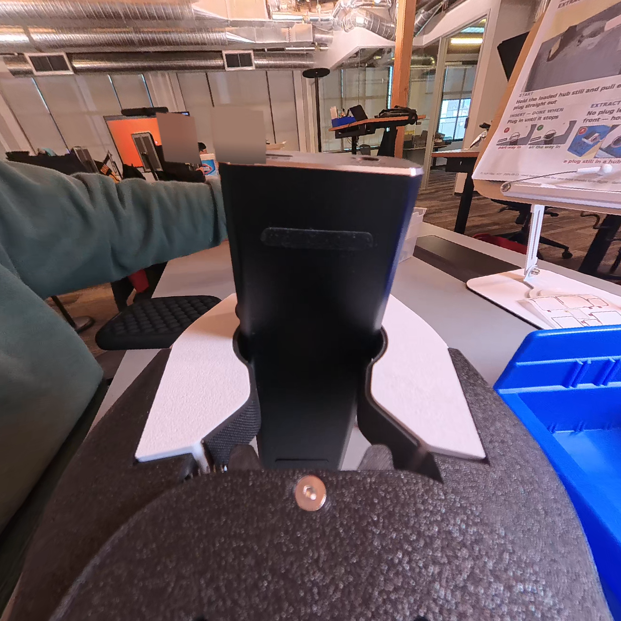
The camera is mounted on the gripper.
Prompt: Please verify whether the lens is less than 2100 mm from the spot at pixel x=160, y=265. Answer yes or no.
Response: yes

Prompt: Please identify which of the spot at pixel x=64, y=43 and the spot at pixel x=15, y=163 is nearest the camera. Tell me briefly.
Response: That's the spot at pixel x=15, y=163.

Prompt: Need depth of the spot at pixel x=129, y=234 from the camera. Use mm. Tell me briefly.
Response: The spot at pixel x=129, y=234 sits about 428 mm away.

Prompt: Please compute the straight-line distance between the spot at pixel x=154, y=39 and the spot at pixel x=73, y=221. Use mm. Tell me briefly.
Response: That's roughly 6541 mm.

